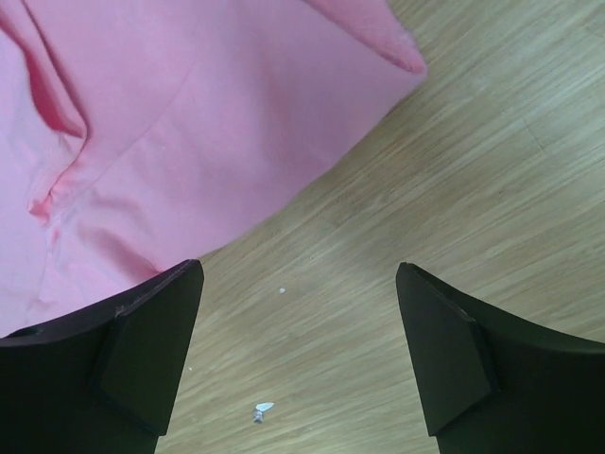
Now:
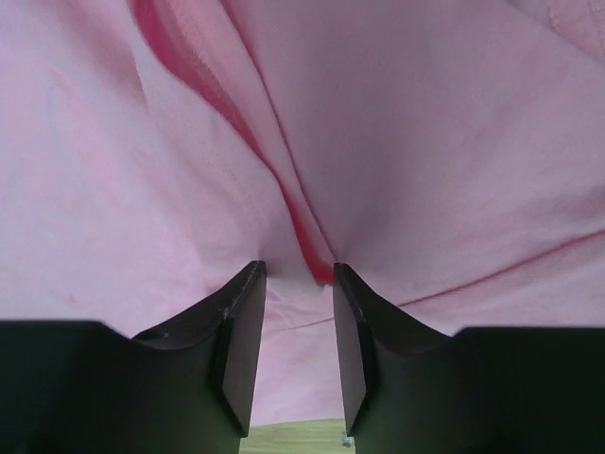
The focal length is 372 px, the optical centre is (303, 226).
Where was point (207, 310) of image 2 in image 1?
on the gripper
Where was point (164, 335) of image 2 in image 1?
on the gripper
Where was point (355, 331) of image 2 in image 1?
on the gripper
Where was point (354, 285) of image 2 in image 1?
on the gripper
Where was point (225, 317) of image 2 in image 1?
on the gripper
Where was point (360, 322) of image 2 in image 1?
on the gripper
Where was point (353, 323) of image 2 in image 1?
on the gripper
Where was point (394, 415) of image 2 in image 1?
on the gripper
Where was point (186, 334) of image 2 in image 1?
on the gripper
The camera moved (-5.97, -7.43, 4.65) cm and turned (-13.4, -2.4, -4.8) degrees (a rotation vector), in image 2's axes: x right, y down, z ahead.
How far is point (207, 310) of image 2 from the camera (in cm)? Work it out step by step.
Match in image 1: it moves with the camera, so can't triangulate
Depth ≈ 9.2 cm
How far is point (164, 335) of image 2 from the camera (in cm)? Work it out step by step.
Match in image 1: it moves with the camera, so can't triangulate
Depth ≈ 7.3 cm
